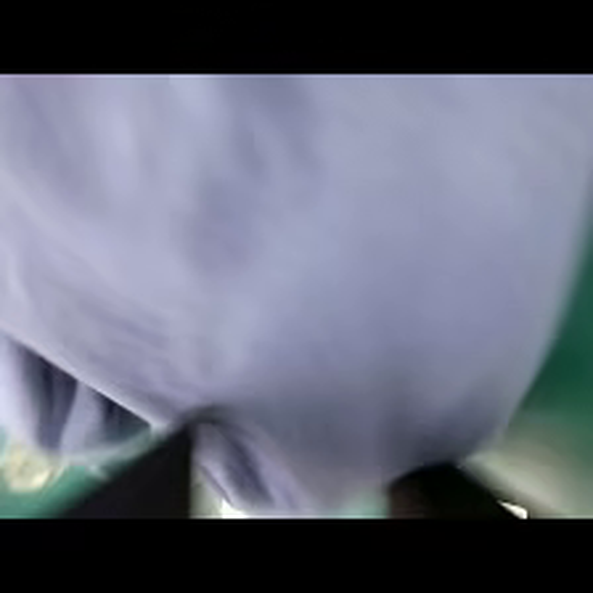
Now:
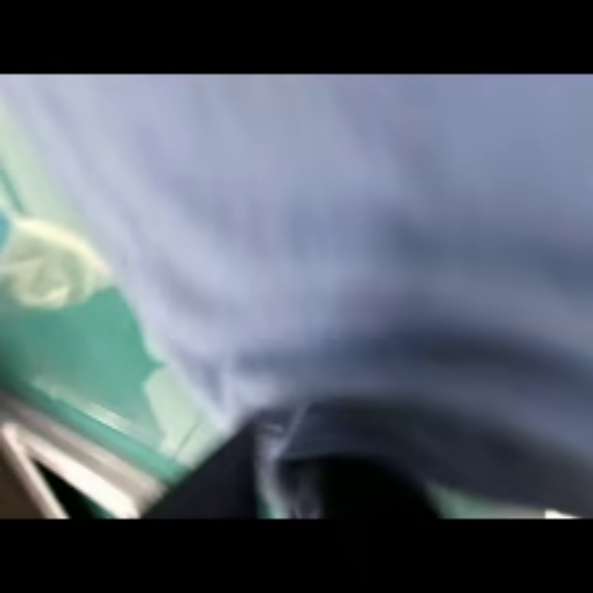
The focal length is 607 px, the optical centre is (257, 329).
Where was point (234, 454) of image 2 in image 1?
on the gripper
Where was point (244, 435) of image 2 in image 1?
on the gripper
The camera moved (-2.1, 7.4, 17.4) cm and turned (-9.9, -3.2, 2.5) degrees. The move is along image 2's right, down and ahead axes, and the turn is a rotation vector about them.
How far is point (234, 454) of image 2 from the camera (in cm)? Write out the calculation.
In image 1: it moves with the camera, so can't triangulate
Estimated depth ≈ 15.9 cm
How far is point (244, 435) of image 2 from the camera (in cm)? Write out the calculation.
In image 1: it moves with the camera, so can't triangulate
Estimated depth ≈ 17.2 cm
